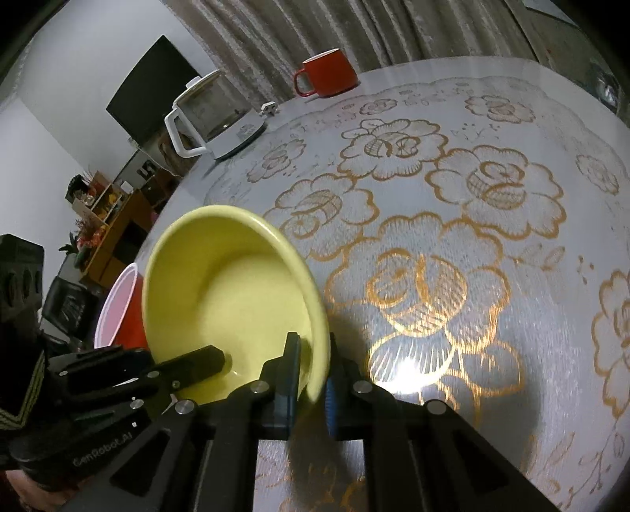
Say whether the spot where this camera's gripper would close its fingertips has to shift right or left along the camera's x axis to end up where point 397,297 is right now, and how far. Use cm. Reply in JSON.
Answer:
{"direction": "right", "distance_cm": 4.7}

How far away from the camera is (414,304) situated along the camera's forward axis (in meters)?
0.121

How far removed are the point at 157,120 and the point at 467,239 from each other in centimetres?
234.0

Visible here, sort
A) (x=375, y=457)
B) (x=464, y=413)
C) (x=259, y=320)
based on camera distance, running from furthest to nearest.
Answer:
(x=259, y=320)
(x=464, y=413)
(x=375, y=457)

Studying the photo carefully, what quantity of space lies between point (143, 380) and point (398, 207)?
189 millimetres

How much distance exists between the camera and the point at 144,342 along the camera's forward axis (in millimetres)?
201

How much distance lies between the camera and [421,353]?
106 mm

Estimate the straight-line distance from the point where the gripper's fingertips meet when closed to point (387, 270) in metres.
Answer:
0.061

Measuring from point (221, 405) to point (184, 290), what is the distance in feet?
0.308

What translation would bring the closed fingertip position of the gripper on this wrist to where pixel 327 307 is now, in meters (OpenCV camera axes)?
(0.010, -0.017, 0.016)

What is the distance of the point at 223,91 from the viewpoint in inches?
13.31

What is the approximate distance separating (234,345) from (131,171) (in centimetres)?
291.6

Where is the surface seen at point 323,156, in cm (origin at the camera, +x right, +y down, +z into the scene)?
(1.5, -13.1, 24.4)

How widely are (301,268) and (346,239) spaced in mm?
88

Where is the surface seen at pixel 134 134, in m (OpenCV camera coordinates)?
(-1.649, -1.329, 1.546)

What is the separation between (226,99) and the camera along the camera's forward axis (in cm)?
35.3

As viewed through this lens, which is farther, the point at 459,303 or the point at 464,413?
the point at 459,303

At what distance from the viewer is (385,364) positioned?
11.2 cm

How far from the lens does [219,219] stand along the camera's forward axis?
0.107m

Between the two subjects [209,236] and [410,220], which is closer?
[209,236]

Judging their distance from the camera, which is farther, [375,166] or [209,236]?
[375,166]

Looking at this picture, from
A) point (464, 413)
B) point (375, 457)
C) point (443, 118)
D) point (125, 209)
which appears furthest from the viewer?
point (125, 209)

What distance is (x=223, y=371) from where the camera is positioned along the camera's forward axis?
13.7cm

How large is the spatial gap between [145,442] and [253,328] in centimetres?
9.5

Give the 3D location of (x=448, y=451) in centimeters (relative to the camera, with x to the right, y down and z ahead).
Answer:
(3.7, 4.7, 4.4)

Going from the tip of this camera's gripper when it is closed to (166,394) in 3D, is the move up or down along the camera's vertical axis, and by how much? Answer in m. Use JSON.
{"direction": "down", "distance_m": 0.021}

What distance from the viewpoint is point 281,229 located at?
207mm
